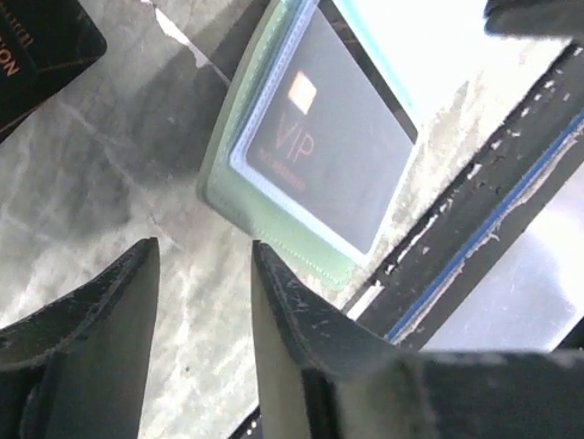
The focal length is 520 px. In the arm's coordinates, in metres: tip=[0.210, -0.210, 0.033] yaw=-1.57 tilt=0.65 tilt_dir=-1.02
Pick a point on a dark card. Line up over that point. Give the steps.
Dark card: at (333, 137)
Going straight down, the gripper lands at: (165, 210)
Offset right in the image ≈ 0.050 m
Offset up in the image ≈ 0.021 m
Image right, in the arm's axes = (cos(yaw), sin(yaw)) = (cos(-1.57), sin(-1.57)) = (0.001, -1.000)
Image up, in the arm's axes = (-sin(yaw), cos(yaw)) = (1.000, 0.001)
Move = offset right × image right + offset up × image up = 0.050 × (0.001, -1.000) + 0.021 × (1.000, 0.001) = (0.021, -0.050) m
Target = tip + move = (0.210, -0.210) + (0.021, -0.050) = (0.231, -0.260) m
Length of the move = √(0.021² + (-0.050)²) = 0.054 m
Lined up before the move (within 0.02 m)? 0.054 ≥ 0.02, so no
